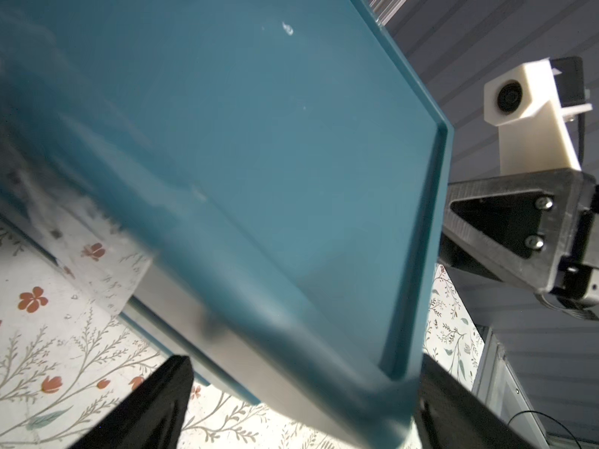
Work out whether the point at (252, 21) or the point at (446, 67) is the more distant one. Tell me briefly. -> The point at (446, 67), I'd say.
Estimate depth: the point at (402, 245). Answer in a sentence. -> It's about 10 centimeters away.
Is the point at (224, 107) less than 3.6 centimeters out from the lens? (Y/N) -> N.
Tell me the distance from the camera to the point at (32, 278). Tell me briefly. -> Estimated at 19 centimeters.
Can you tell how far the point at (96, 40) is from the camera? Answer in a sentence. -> The point at (96, 40) sits about 6 centimeters away.
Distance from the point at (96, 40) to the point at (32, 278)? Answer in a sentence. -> My estimate is 22 centimeters.
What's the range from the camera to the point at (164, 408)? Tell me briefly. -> 8 centimeters from the camera.
